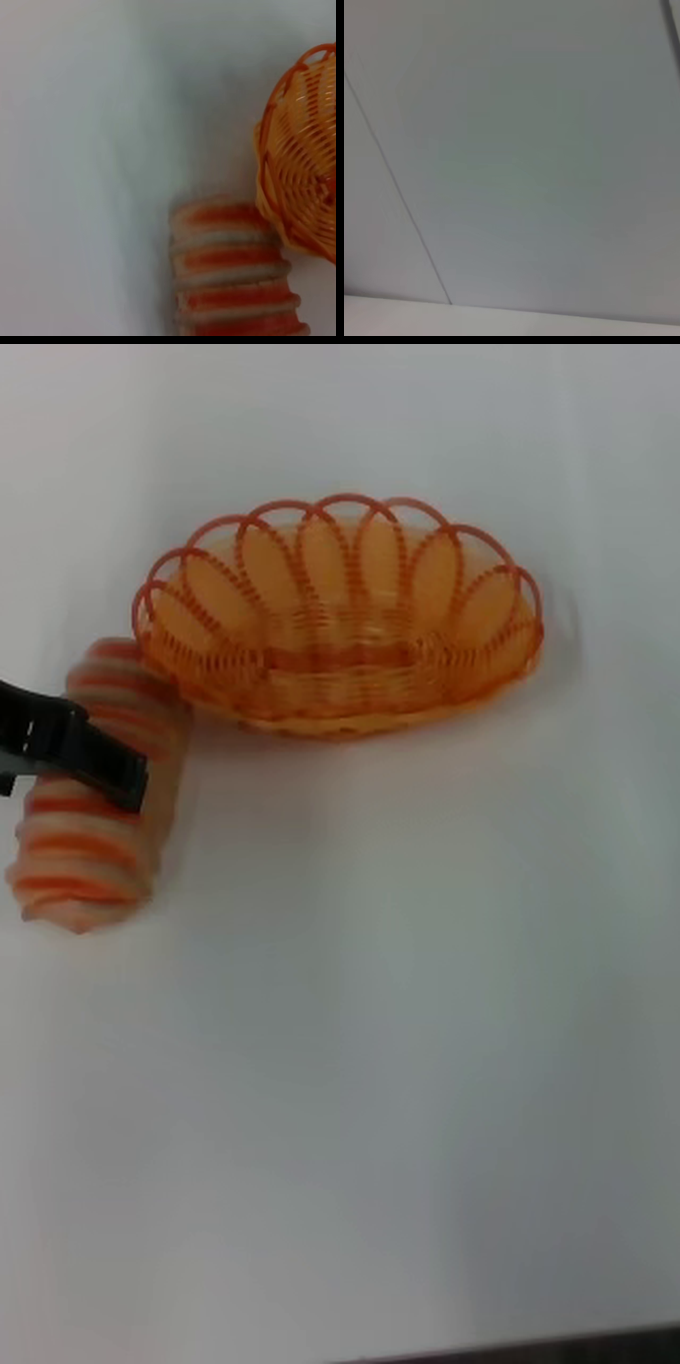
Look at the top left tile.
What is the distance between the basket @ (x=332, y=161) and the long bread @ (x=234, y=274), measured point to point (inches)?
3.8 in.

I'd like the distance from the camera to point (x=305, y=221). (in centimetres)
22.3 cm.

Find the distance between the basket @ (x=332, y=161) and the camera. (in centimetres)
24.6 cm.

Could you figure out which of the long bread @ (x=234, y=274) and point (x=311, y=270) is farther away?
Point (x=311, y=270).

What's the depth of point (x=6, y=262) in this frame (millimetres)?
196 mm.

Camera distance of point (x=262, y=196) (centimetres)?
19.9 cm.

